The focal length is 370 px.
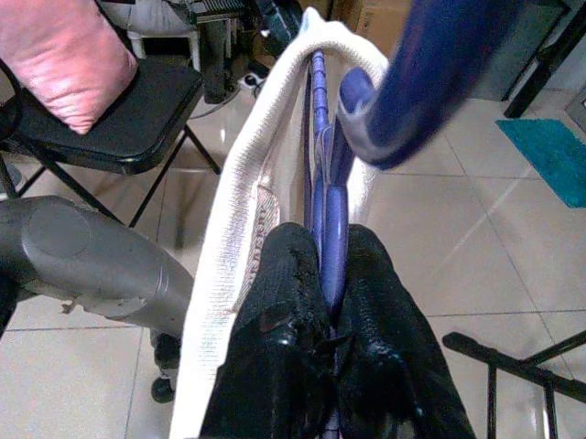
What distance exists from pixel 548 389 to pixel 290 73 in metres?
1.155

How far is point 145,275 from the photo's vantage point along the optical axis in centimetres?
40.2

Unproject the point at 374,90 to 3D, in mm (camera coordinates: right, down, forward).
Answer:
(14, -22, 64)

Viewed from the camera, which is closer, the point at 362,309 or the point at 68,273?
the point at 362,309

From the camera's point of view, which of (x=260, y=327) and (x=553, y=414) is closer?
(x=260, y=327)

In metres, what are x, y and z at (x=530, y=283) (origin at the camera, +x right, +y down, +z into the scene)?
(0.760, 0.212, 1.160)

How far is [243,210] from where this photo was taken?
12.7 centimetres

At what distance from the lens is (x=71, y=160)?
0.807m

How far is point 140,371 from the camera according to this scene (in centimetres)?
88.9

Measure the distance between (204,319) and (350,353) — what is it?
0.069 meters

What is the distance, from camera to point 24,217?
1.031ft

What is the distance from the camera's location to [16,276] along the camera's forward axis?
0.314 meters

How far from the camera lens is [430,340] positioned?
0.062 m

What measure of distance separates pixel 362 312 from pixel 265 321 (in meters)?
0.017

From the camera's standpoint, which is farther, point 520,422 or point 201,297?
point 520,422

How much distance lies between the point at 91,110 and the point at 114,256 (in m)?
0.590

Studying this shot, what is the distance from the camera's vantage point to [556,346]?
0.840 meters

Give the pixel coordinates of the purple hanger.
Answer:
(327, 215)
